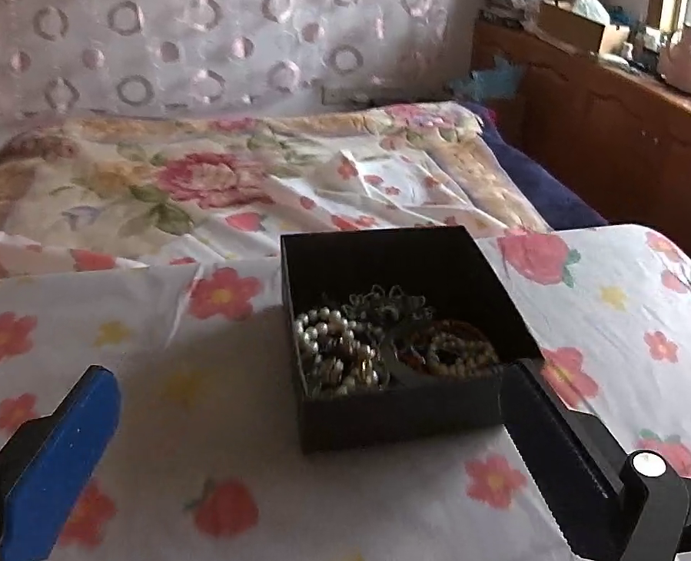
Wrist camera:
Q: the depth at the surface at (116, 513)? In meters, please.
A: Around 0.197 meters.
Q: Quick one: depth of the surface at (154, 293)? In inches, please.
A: Around 12.8 inches.
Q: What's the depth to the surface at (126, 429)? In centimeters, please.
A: Around 23.7 centimeters.
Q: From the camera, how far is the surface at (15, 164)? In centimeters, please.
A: Around 93.3 centimeters.
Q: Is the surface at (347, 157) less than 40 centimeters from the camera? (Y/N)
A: N.
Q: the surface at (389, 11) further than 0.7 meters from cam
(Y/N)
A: Y.
